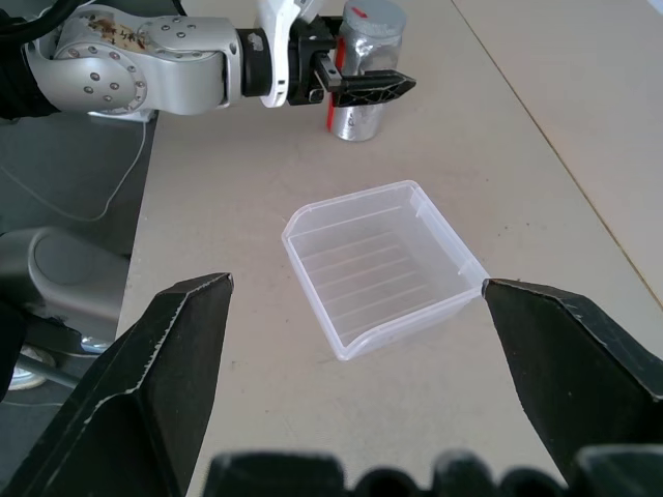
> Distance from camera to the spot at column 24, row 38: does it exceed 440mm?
No.
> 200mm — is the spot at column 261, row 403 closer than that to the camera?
No.
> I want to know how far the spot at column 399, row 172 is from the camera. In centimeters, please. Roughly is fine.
37cm.
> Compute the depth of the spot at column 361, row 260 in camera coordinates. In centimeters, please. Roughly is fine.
31cm.
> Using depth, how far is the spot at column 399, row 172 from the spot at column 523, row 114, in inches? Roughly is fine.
8in.
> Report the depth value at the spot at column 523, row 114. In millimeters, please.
457mm.
